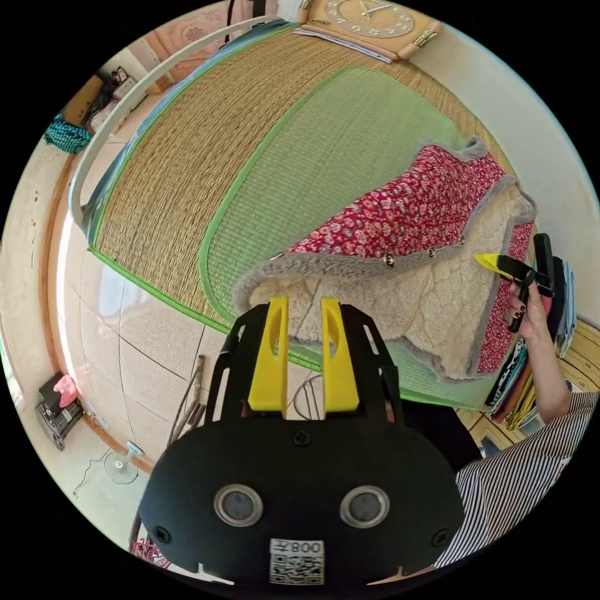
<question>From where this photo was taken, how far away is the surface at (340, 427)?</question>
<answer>1.9 inches.</answer>
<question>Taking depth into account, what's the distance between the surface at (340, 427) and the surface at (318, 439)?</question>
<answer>0.3 inches.</answer>
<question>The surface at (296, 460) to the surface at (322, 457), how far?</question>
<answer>0.3 inches.</answer>
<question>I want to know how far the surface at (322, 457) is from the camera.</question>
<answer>1.6 inches.</answer>
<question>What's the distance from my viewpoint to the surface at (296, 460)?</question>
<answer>1.6 inches.</answer>
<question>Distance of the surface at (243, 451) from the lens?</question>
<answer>1.7 inches.</answer>
